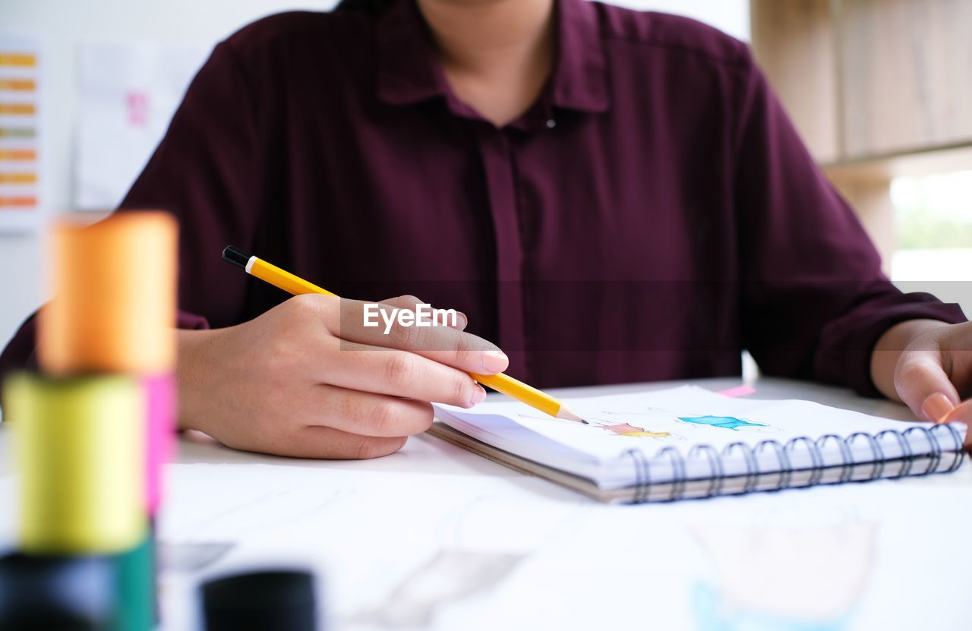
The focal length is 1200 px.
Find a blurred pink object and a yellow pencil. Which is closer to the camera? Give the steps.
Blurred pink object: pixel (159, 433), depth ~ 31.0 cm
Yellow pencil: pixel (485, 380), depth ~ 54.3 cm
Comparison: 31.0 < 54.3
Answer: blurred pink object
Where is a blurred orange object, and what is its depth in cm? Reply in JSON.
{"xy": [112, 297], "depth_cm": 29.3}
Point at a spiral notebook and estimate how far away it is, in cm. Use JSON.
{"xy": [698, 444], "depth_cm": 47.6}
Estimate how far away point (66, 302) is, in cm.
29.3
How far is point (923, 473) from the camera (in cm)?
49.9
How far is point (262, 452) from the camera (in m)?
0.556
